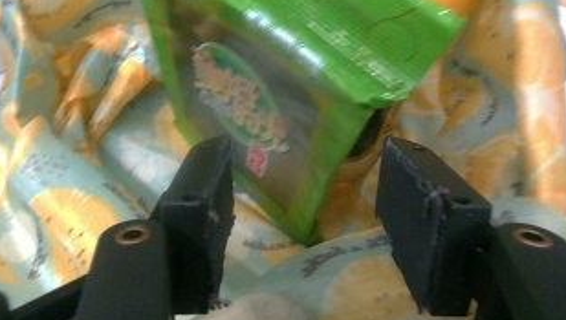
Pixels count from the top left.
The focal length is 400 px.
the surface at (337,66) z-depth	103 mm
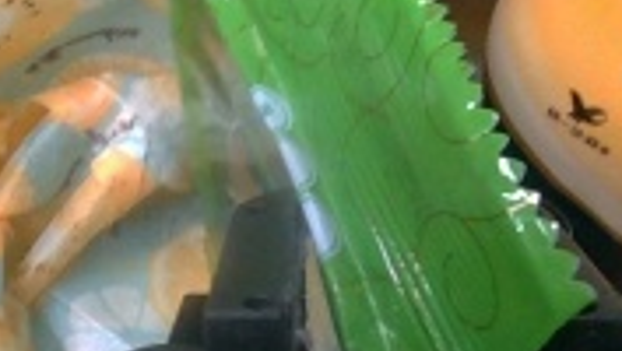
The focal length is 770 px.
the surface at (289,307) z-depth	78 mm
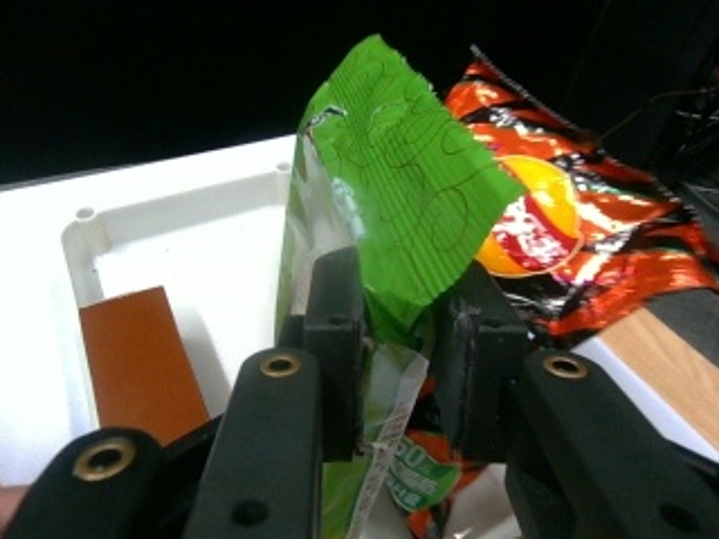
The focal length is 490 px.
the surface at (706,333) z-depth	1227 mm
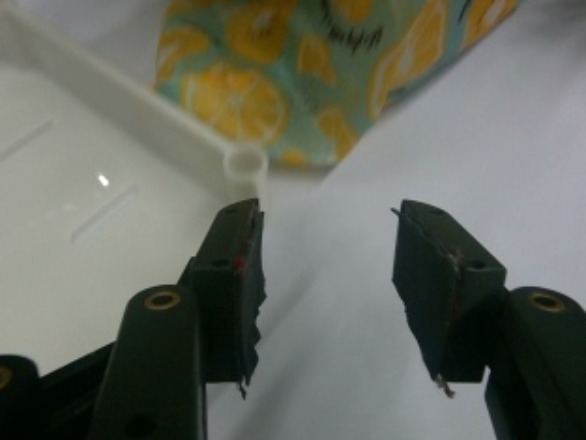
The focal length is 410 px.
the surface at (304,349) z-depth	153 mm
